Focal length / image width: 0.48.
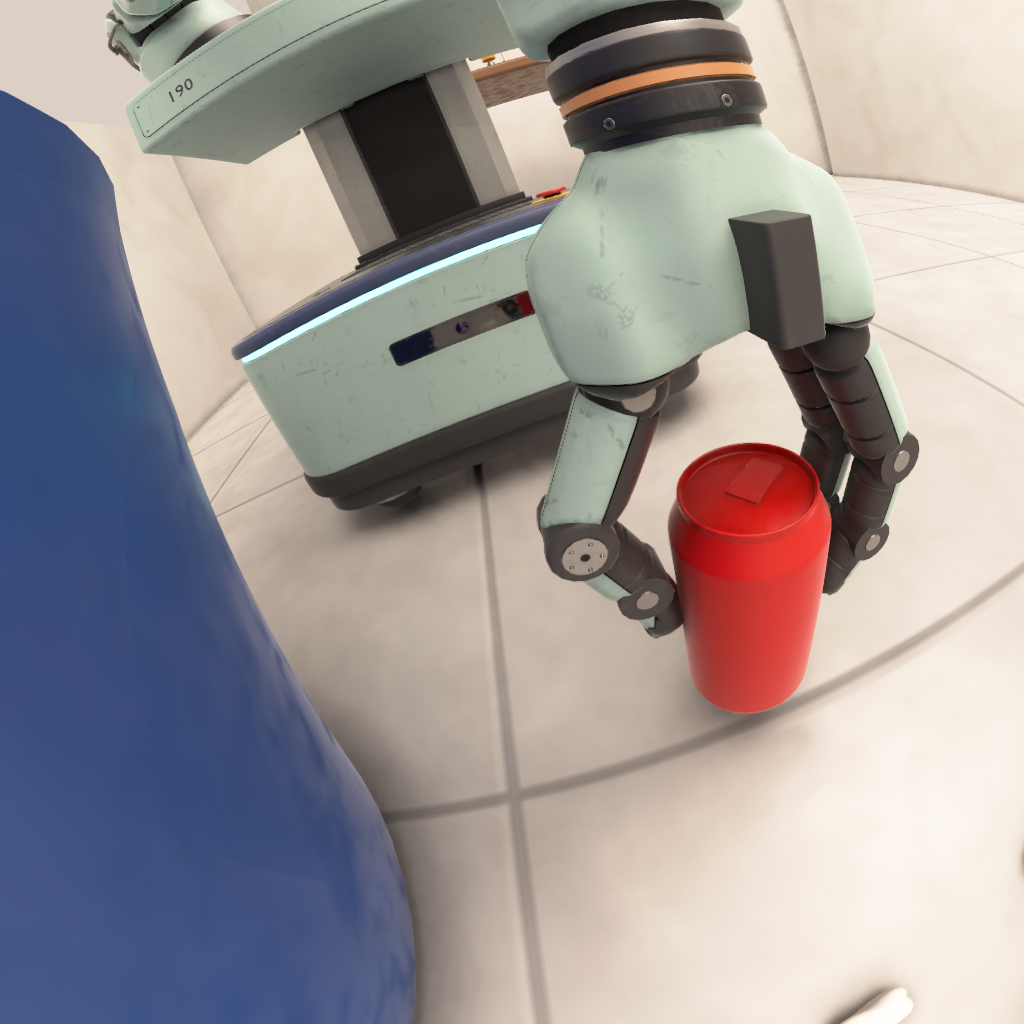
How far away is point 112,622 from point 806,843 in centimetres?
28.9

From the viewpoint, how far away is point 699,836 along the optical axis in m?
0.20

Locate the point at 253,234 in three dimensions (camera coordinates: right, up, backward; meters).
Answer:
(-1.450, 1.556, -2.192)

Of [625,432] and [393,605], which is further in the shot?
[393,605]

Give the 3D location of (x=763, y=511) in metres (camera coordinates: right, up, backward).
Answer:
(0.088, 0.000, -0.157)

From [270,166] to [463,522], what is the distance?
2712 mm

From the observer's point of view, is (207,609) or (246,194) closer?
(207,609)

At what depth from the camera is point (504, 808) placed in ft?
0.84

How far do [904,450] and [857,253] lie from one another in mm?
84

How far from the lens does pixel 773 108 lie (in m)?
1.95

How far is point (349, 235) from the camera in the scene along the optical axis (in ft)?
7.52

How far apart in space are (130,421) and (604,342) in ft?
0.42

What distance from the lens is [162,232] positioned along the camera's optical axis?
5.431 feet

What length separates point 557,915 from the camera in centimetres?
19.4

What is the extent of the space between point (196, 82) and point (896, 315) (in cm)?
95.1

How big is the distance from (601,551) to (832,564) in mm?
111

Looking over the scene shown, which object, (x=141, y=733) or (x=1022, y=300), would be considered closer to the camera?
(x=141, y=733)

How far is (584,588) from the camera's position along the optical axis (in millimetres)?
375

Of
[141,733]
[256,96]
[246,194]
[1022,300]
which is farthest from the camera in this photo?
[246,194]

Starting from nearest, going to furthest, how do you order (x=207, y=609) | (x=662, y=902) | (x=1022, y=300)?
(x=207, y=609) < (x=662, y=902) < (x=1022, y=300)

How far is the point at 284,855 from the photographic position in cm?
11.4

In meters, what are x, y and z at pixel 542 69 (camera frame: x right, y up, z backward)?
(0.109, 1.588, -1.261)

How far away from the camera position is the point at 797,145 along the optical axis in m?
2.08
